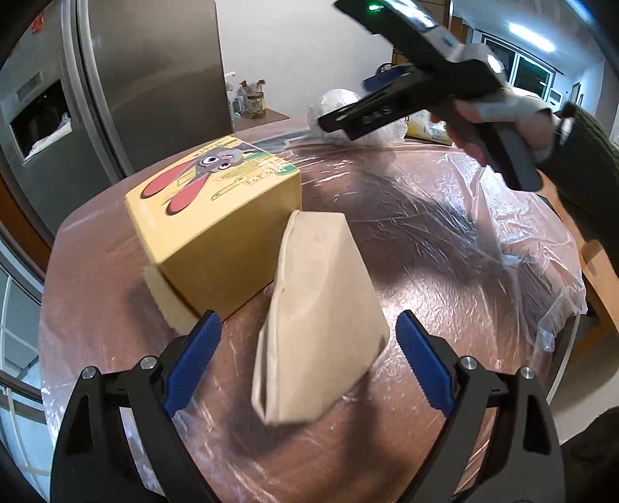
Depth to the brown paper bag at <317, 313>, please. 84 millimeters.
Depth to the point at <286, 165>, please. 120 millimeters.
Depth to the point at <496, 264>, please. 169 millimeters.
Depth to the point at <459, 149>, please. 304 millimeters.
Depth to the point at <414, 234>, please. 190 millimeters.
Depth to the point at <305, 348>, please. 75 millimeters.
